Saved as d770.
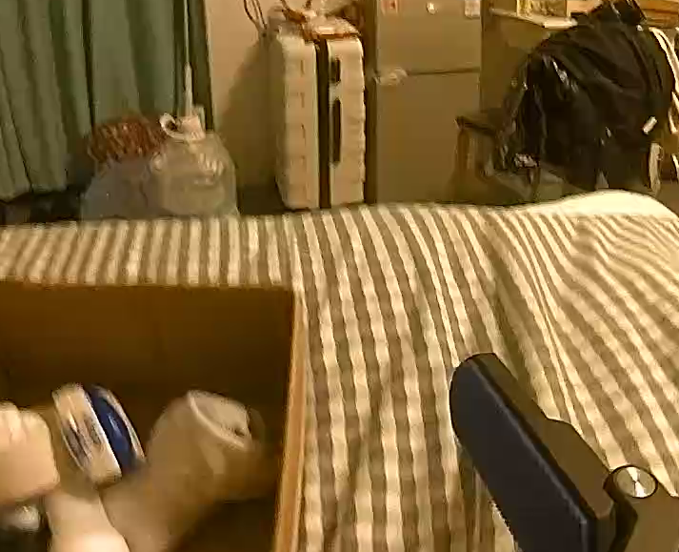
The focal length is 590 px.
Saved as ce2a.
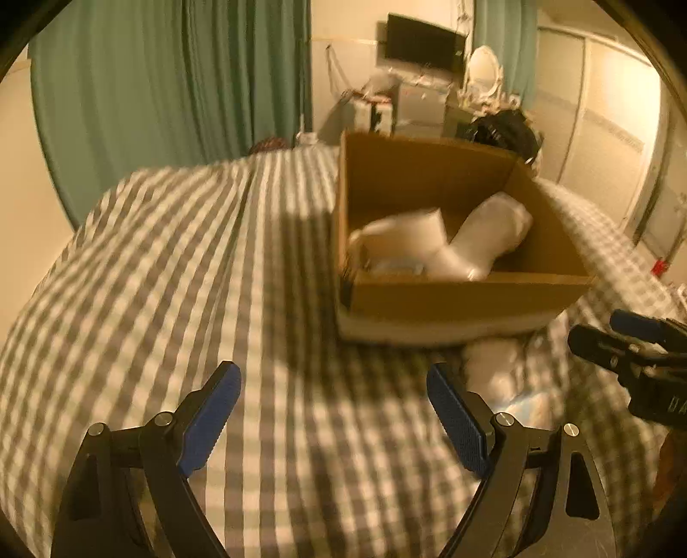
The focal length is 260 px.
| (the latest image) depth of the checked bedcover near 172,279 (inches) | 6.7 |
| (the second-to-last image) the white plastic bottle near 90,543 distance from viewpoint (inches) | 10.2 |
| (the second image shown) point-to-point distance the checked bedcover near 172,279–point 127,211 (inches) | 4.3 |
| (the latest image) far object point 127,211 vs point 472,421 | point 127,211 |
